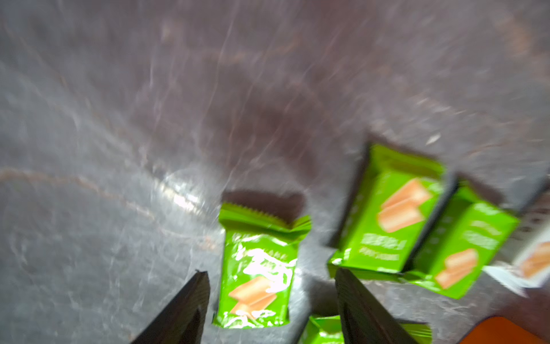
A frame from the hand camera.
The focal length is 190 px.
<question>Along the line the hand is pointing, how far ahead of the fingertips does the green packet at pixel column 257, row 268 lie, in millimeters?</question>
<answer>Around 15 mm.</answer>
